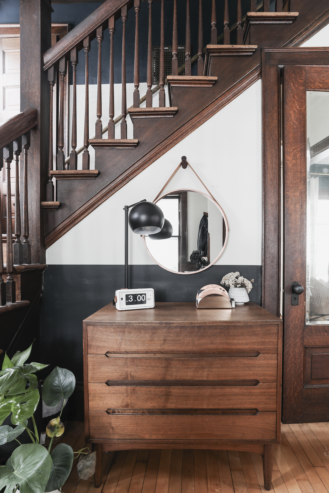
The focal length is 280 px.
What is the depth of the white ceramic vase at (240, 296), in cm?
178.1
